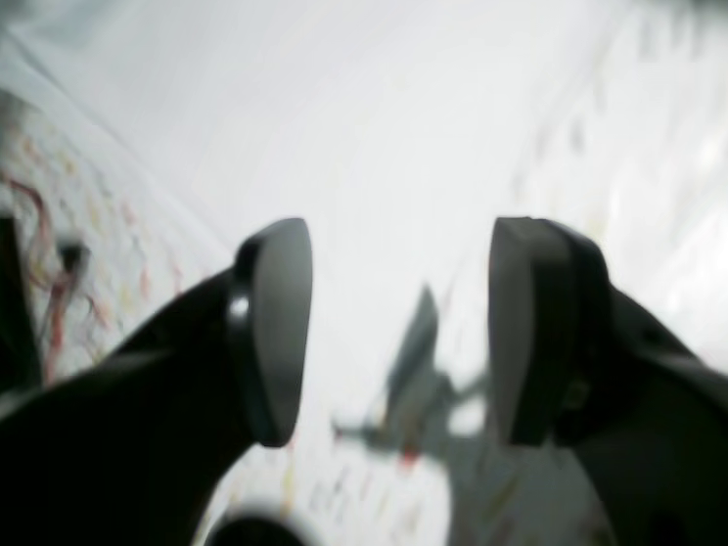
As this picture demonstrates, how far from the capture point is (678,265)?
212mm

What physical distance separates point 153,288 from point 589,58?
0.315 m

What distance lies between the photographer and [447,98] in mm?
271

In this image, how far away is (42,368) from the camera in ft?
1.536

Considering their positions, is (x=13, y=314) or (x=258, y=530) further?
(x=13, y=314)

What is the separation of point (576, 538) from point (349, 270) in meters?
0.178

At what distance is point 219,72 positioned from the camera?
35.9cm

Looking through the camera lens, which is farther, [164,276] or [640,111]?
[164,276]

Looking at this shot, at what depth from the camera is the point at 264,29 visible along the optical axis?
339 millimetres

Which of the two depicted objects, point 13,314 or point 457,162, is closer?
point 457,162

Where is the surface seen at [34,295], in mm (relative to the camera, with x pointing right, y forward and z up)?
(-274, 474, -20)

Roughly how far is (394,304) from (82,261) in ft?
0.917

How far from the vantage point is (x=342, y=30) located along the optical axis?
307mm

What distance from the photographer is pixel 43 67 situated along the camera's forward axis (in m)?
0.469

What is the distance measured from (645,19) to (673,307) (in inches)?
4.90

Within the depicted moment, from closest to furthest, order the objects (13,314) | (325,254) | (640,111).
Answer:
(640,111), (325,254), (13,314)

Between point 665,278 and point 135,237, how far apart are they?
1.145ft

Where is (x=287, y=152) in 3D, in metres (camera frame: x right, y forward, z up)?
(-0.045, 0.328, 0.072)

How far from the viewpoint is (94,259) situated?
0.429m

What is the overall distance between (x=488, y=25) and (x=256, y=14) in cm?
15.6

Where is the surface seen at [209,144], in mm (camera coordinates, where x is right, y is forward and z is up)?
(-99, 364, 84)

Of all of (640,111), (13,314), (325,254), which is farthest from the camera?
(13,314)

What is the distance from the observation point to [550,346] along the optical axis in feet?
0.259
